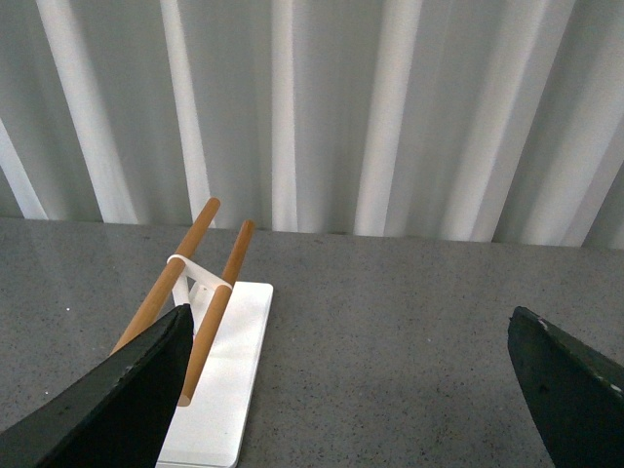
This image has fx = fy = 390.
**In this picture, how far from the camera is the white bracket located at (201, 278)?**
Estimated at 36.6 centimeters.

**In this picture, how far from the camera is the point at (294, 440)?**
Estimated at 36.0 centimeters.

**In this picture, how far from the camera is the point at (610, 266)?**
Estimated at 63.4 centimeters.

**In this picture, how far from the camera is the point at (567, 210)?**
Estimated at 64.8 centimeters.

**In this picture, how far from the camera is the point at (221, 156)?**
Estimated at 61.9 centimeters.

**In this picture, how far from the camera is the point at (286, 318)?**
Estimated at 50.0 centimeters.

